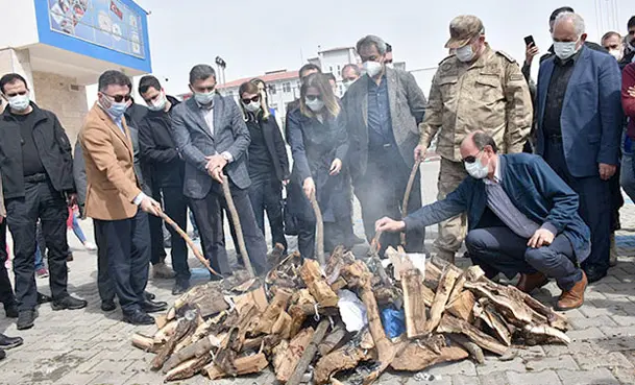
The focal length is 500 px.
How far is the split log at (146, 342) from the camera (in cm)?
393.0
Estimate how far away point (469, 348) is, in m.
3.23
